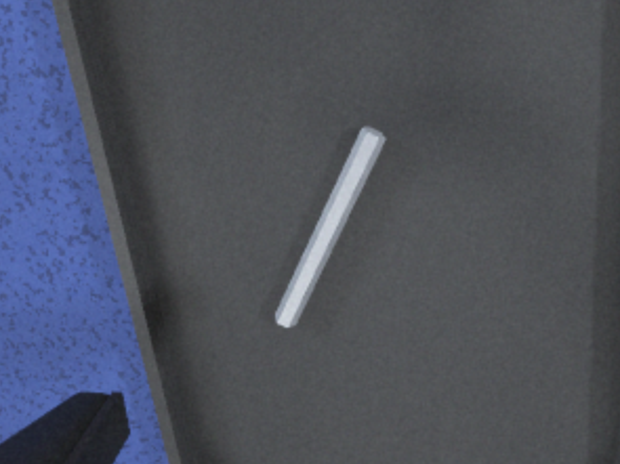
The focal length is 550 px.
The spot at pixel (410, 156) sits 6.6 inches from the camera.
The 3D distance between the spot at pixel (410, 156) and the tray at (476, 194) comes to 0.9 inches.
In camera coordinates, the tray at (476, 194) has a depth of 6.6 inches.
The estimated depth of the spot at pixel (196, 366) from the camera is 8.6 inches.
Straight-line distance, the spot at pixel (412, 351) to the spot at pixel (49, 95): 5.9 inches.
